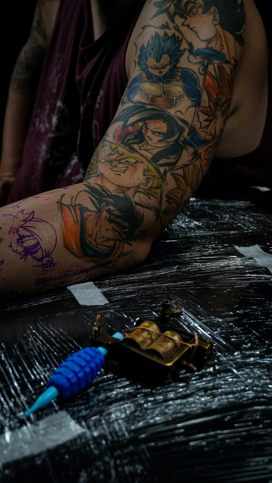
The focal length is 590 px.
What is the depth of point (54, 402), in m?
0.403
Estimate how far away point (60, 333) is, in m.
0.471
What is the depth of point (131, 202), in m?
0.564
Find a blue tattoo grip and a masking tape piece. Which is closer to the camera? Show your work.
Blue tattoo grip: pixel (77, 371), depth ≈ 40.2 cm
Masking tape piece: pixel (88, 294), depth ≈ 53.2 cm
Compare the depths: 40.2 < 53.2
Closer: blue tattoo grip
